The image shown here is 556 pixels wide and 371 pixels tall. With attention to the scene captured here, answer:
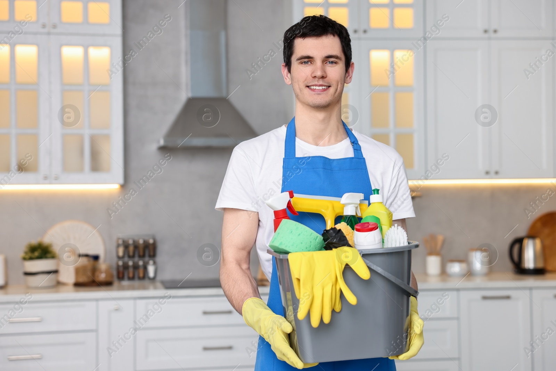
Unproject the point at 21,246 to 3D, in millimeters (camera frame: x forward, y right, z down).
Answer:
(2891, -1492, 355)

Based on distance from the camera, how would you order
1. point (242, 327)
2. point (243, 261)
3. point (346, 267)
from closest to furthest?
1. point (346, 267)
2. point (243, 261)
3. point (242, 327)

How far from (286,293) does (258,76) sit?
2342 mm

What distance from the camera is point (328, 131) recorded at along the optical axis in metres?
1.32

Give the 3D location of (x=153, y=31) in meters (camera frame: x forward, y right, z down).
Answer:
(3.02, -0.75, -0.93)

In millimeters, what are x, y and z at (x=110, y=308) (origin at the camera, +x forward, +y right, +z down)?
(2447, -823, 605)

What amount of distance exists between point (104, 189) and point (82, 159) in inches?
12.8

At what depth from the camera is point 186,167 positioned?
10.0 ft

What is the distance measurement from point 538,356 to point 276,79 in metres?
2.14

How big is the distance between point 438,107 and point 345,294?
7.03 feet

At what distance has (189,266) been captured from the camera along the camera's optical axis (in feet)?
9.95

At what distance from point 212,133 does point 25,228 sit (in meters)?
1.24

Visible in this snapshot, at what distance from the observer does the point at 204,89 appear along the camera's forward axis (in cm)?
290

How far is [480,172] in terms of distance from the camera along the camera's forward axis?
2779 millimetres

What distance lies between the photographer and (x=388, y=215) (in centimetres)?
101

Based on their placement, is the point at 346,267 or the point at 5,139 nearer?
the point at 346,267

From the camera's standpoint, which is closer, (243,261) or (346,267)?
(346,267)

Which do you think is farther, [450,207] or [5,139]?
[450,207]

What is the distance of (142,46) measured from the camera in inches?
118

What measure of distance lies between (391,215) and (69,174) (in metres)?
2.13

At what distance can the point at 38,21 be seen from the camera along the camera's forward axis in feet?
8.66

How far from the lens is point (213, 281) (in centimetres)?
283

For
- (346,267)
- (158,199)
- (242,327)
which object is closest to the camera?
(346,267)
